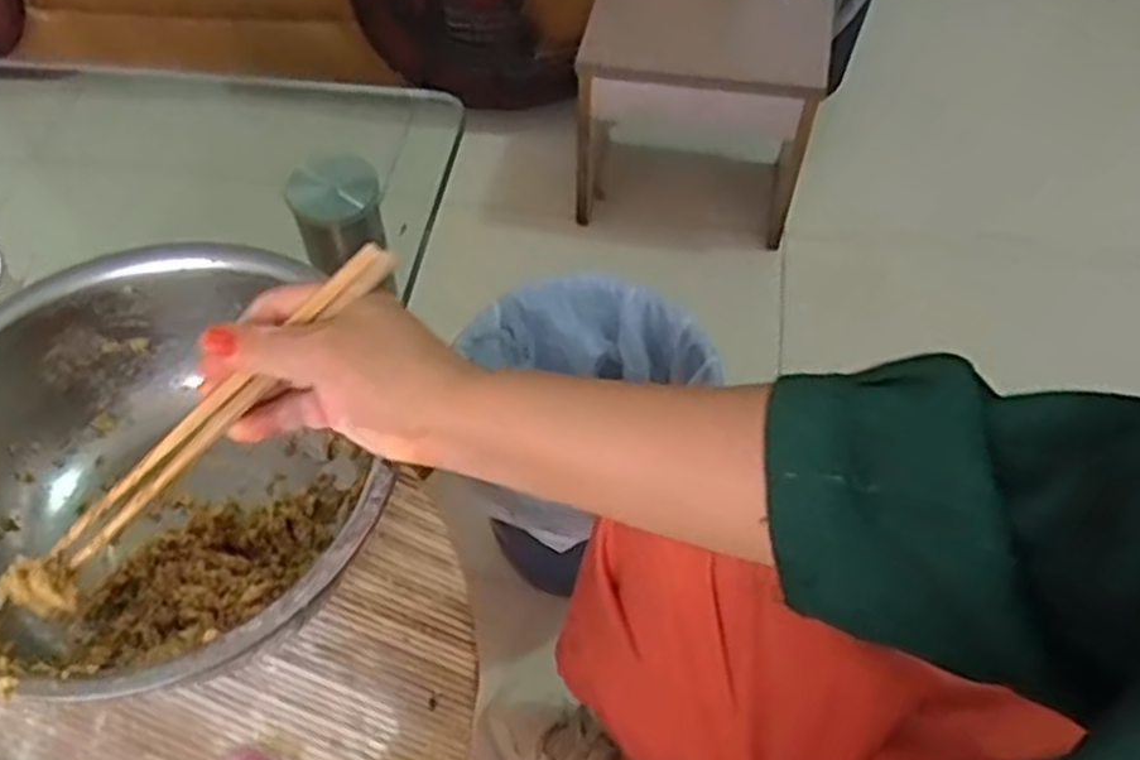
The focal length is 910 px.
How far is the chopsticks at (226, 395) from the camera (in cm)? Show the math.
Edge pixels: (60, 563), (385, 251)
True size ≈ 21.1 cm
Apparent size = √((385 - 60)² + (563 - 251)²) = 451 px
Distance = focal length · true size / apparent size = 910 · 21.1 / 451 = 42.6 cm
